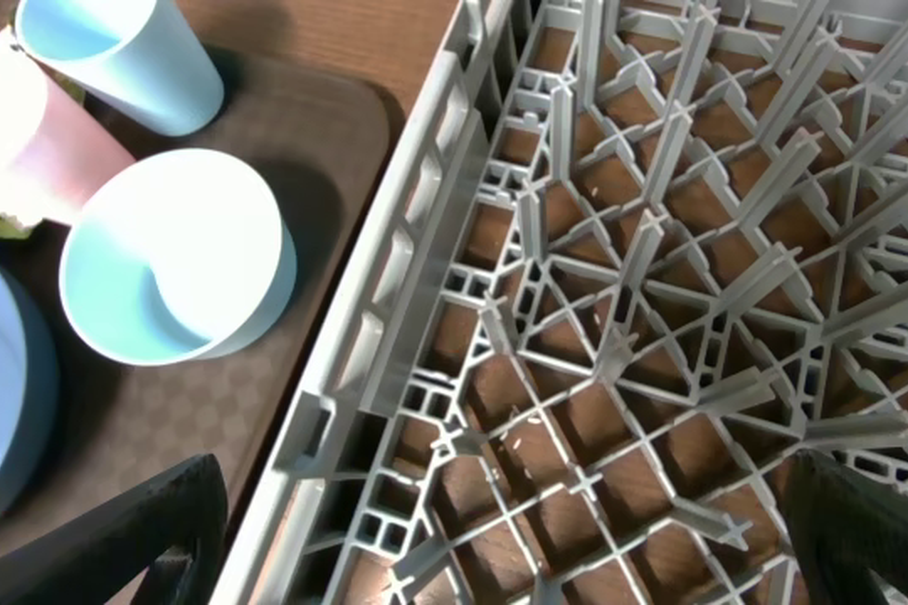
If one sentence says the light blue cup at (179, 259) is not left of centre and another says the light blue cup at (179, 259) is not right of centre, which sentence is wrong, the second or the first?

the first

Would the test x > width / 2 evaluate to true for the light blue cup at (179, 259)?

no

